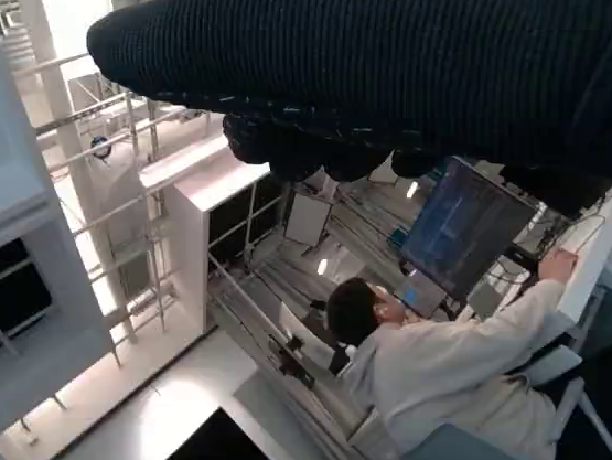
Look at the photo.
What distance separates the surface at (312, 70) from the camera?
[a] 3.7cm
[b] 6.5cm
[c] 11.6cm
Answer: b
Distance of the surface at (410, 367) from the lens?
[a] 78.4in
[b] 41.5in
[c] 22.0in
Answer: b
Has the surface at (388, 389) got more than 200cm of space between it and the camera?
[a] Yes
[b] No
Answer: b
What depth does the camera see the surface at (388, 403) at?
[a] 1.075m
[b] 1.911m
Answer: a
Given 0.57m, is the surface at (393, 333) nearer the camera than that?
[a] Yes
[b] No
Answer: b
